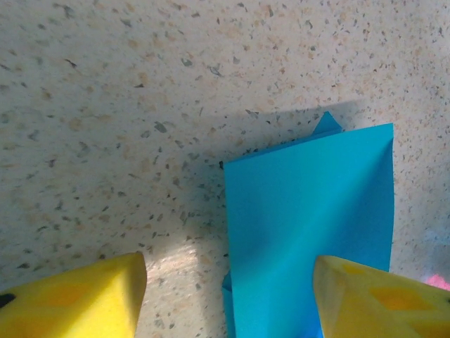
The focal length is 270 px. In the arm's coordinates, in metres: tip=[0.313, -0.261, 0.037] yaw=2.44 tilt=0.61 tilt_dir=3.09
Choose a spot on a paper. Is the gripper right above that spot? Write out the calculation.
Paper: pixel (311, 196)
Spot straight below the gripper: (200, 244)
Offset right in the picture ≈ 0.052 m
Offset up in the picture ≈ 0.018 m
Picture right, in the arm's axes = (cos(yaw), sin(yaw)) = (cos(2.44), sin(2.44)) = (-0.764, 0.645)
Picture up, in the arm's axes = (-sin(yaw), cos(yaw)) = (-0.645, -0.764)
Move = offset right * picture right + offset up * picture up = 0.052 * (-0.764, 0.645) + 0.018 * (-0.645, -0.764) = (-0.051, 0.020) m
Target = tip + move = (0.313, -0.261) + (-0.051, 0.020) = (0.262, -0.241) m
Length of the move = sqrt((-0.051)^2 + 0.020^2) = 0.055 m
Lined up (within 0.02 m)? 0.055 >= 0.02, so no
